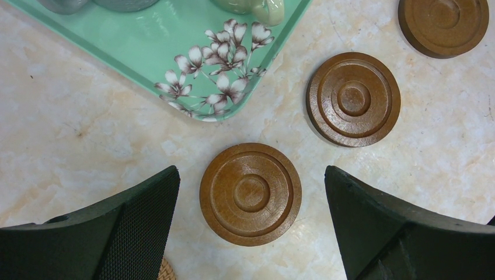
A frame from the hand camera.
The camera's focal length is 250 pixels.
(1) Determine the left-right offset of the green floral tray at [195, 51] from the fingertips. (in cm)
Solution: Approximately 6 cm left.
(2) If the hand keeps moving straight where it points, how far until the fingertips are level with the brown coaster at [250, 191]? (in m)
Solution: Roughly 0.05 m.
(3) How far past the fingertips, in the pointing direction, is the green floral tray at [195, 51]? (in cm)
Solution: About 17 cm.
